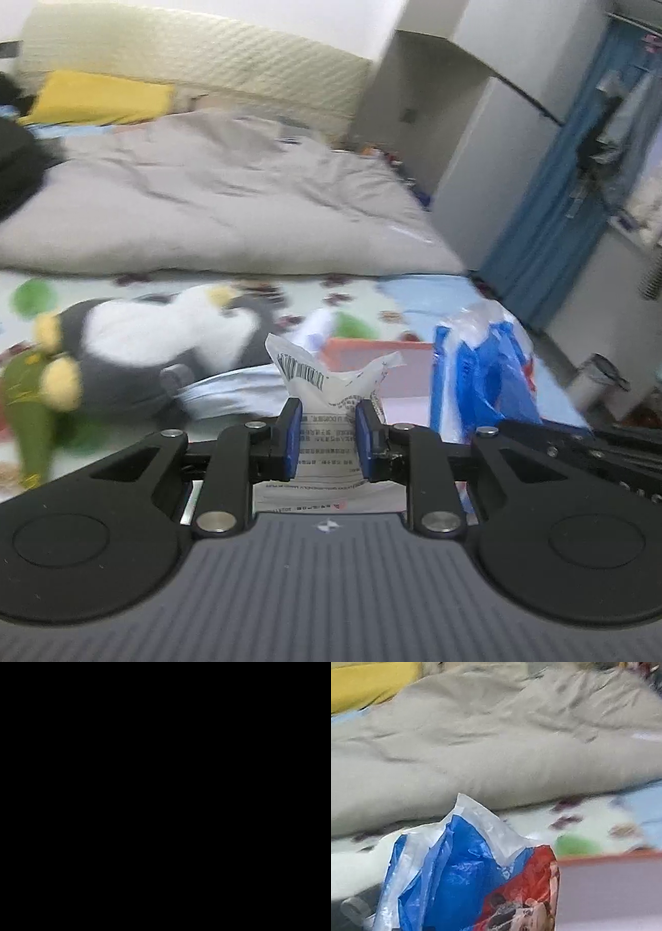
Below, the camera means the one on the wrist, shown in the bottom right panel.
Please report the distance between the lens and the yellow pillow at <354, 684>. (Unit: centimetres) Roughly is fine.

167 centimetres

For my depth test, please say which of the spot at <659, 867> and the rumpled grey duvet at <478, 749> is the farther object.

The rumpled grey duvet at <478, 749>

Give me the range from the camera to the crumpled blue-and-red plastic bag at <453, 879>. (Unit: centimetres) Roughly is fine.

14 centimetres

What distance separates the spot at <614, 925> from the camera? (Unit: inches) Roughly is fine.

20 inches

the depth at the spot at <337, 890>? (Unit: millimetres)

449 millimetres

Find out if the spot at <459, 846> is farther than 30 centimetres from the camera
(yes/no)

No

